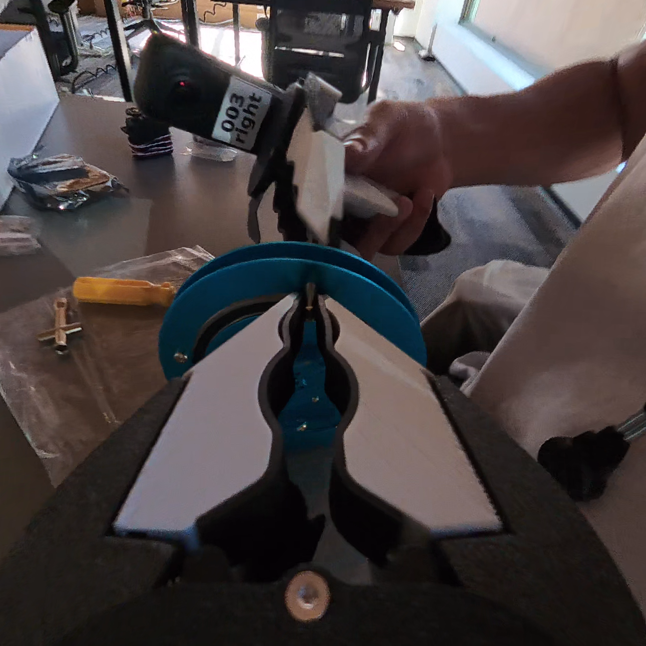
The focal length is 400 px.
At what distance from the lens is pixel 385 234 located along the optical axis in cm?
25.5

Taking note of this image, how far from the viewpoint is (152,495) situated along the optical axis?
0.217 feet

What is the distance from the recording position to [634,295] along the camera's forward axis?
0.704 feet

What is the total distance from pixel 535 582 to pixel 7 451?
24.7 cm

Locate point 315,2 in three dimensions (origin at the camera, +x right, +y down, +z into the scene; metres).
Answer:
(-0.044, -1.428, 1.845)

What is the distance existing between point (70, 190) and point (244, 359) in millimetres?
359

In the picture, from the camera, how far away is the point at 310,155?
18.4cm

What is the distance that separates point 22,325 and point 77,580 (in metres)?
0.273

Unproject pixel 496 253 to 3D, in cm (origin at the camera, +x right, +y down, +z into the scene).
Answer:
(76.8, -30.8, 183.1)

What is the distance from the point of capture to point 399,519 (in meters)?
0.065

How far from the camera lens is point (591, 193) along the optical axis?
1.971m

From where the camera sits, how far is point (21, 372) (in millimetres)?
240

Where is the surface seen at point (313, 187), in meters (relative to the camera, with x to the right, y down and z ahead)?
(-0.005, -0.058, 0.176)

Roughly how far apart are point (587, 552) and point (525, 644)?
2.1 centimetres

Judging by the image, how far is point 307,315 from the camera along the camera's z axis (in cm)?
14.5

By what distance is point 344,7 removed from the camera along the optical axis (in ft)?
6.091
